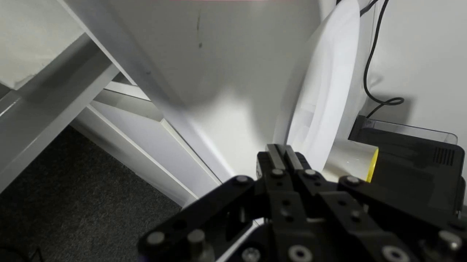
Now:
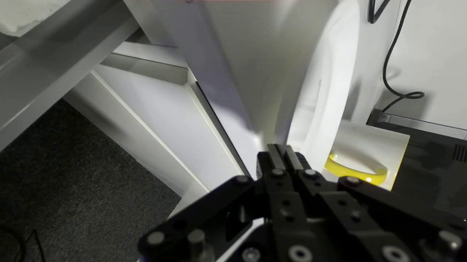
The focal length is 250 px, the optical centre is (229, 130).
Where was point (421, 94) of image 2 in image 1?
[402, 100]
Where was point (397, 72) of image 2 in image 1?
[380, 78]
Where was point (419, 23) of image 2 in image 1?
[394, 34]
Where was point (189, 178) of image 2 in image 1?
[184, 191]
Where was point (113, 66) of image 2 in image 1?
[103, 101]
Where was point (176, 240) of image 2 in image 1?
on the gripper
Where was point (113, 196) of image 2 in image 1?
[115, 209]
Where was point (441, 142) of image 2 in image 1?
[421, 145]
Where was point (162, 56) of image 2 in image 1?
[142, 94]
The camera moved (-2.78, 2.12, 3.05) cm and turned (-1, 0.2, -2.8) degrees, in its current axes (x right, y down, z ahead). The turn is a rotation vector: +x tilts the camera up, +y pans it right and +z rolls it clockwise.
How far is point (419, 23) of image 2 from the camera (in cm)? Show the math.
In image 1: (394, 34)
Lens distortion: small
With the camera's turn undone = (394, 34) rotated by (1, -0.2, 2.8) degrees = (398, 37)
Shift in x = 398 - 419 = -21 px
Pixels from centre = 398 - 229 = 169 px
Depth = (focal length · move right - pixels from centre · move ahead) / shift = (250 · (-2.78) - 169 · 3.05) / (-21) = (-695 - 515.45) / (-21) = -1210.45 / (-21) = 57.6 cm
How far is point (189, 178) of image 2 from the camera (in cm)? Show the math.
In image 1: (184, 191)
Lens distortion: small
With the camera's turn undone = (184, 191) rotated by (1, -0.2, 2.8) degrees = (180, 184)
Shift in x = 180 - 189 = -9 px, too small to triangulate
Depth ≈ 62.3 cm
